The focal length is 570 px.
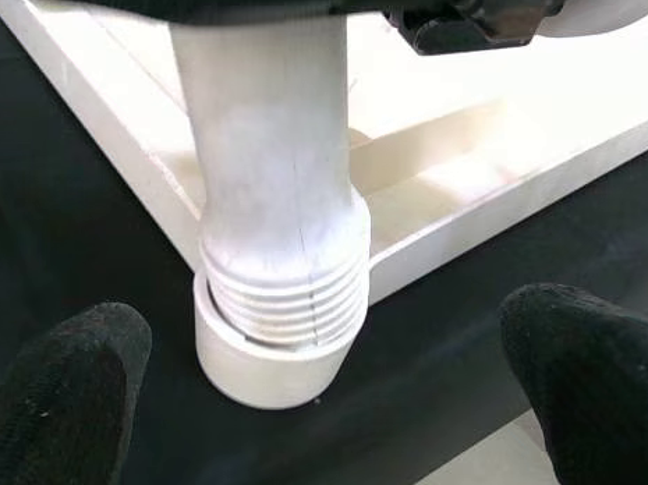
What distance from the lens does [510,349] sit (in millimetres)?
103

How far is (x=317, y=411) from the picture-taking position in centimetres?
19.4

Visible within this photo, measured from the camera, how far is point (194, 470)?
0.565 feet

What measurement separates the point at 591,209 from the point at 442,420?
0.14 meters

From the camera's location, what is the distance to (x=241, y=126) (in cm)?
11.2

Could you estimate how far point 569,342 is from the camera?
8.7 centimetres

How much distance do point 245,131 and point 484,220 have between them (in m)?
0.16

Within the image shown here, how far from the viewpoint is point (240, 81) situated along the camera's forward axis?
0.341 ft

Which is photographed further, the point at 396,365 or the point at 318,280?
the point at 396,365

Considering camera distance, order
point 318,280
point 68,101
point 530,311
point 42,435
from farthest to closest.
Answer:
1. point 68,101
2. point 318,280
3. point 530,311
4. point 42,435

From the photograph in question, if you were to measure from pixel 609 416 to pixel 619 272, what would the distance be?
21.9 centimetres

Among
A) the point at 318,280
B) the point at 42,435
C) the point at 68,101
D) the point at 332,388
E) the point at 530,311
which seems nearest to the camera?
the point at 42,435

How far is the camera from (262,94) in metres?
0.11

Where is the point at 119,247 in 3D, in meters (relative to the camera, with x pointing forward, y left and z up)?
(0.220, 0.082, -0.002)

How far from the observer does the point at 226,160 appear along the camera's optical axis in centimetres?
12.1

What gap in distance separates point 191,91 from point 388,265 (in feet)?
0.39

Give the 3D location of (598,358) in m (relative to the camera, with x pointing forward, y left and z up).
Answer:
(0.080, -0.038, -0.016)

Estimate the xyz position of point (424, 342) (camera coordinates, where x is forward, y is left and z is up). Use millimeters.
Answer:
(218, -37, -38)

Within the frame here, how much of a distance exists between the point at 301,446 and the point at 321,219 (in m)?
0.09

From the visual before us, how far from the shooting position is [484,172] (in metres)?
0.29

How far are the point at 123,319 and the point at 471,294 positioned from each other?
17.5 cm

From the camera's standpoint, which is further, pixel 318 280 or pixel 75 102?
pixel 75 102

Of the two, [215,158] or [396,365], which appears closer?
[215,158]
